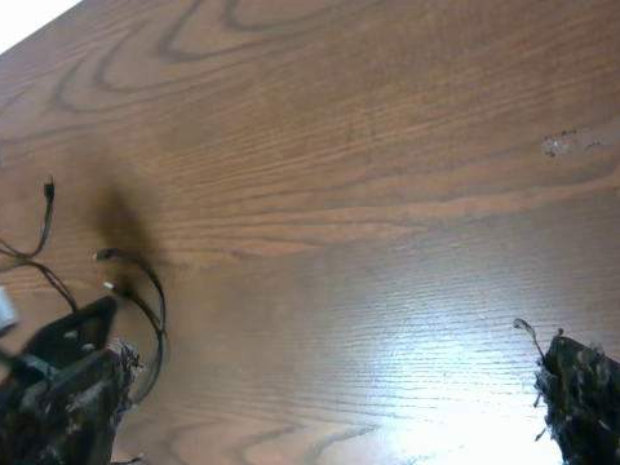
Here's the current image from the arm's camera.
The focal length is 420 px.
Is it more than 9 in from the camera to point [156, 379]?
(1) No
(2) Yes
(2) Yes

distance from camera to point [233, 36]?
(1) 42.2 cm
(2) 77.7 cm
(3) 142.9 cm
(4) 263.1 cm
(1) 42.2 cm

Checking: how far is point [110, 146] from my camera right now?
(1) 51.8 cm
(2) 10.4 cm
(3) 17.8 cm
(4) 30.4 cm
(1) 51.8 cm

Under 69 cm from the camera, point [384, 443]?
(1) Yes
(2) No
(1) Yes

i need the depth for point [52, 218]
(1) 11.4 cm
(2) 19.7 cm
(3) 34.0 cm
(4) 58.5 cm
(4) 58.5 cm

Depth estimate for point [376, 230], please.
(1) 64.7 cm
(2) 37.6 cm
(2) 37.6 cm

